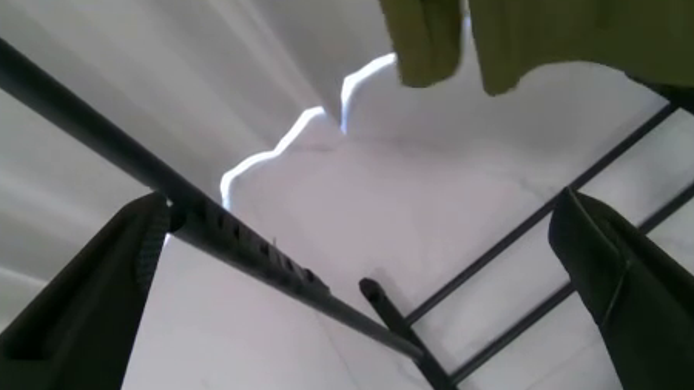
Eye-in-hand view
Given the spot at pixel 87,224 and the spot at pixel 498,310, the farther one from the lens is the spot at pixel 87,224.
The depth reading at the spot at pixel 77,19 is 86 centimetres.
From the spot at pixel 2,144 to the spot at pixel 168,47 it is 37 centimetres.
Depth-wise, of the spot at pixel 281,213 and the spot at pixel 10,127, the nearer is the spot at pixel 10,127.
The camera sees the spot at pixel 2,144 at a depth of 92 centimetres.
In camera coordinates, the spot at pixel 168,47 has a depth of 98 centimetres.
